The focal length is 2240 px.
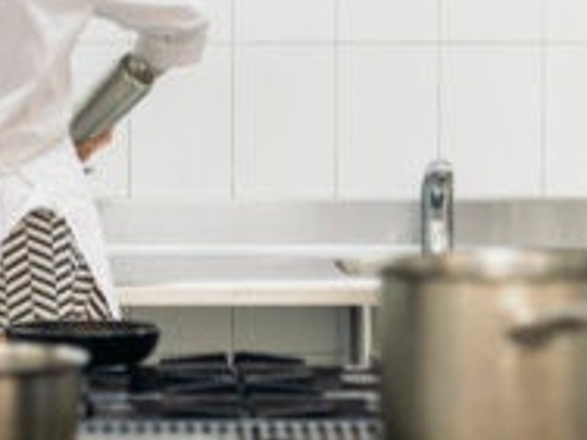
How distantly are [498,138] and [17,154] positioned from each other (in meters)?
1.37

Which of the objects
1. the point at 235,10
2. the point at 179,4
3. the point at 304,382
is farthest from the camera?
the point at 235,10

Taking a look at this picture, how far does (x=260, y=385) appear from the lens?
6.77ft

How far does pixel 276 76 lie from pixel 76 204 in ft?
3.61

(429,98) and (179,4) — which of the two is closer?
(179,4)

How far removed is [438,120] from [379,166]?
15 cm

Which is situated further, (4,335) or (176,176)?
(176,176)

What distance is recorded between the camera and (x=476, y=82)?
4.32 metres

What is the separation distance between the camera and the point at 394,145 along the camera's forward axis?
4312 millimetres

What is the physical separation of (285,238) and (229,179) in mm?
157

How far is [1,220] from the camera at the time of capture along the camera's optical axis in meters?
3.19

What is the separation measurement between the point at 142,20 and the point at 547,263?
2055 mm

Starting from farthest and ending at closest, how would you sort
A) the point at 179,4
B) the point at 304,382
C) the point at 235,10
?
the point at 235,10, the point at 179,4, the point at 304,382

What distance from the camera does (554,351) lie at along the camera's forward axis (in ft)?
4.31

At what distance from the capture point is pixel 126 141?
4.25 meters

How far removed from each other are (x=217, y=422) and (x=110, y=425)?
93mm

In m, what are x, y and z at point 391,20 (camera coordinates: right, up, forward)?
(0.19, 0.38, 4.29)

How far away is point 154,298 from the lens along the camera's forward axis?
362 cm

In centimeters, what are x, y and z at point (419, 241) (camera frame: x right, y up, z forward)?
(24, -4, 428)

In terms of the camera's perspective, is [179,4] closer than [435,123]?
Yes

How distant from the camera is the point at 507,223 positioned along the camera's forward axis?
14.1ft

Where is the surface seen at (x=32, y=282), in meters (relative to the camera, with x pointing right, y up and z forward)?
(-0.37, -0.09, 3.20)

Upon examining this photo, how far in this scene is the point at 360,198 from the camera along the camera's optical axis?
4.30 meters
